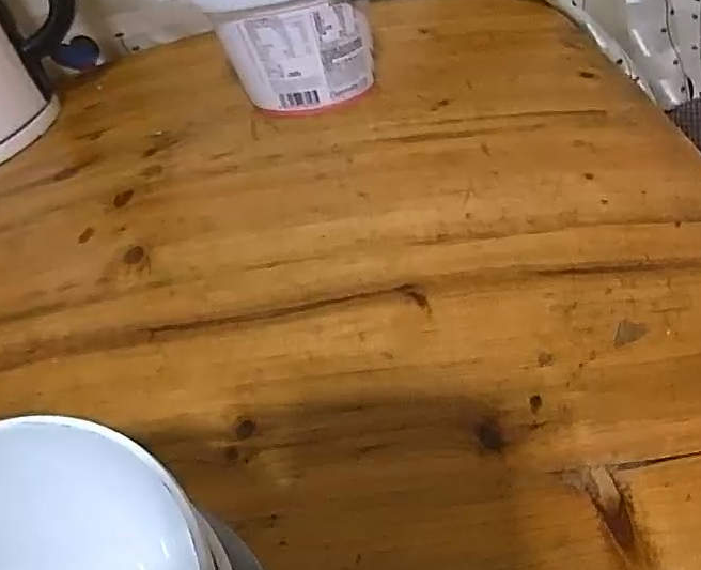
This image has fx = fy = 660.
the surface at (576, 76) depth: 424 millimeters
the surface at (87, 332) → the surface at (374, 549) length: 180 millimeters
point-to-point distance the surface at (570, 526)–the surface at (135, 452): 139 millimeters
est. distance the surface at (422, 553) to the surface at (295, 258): 158 millimeters
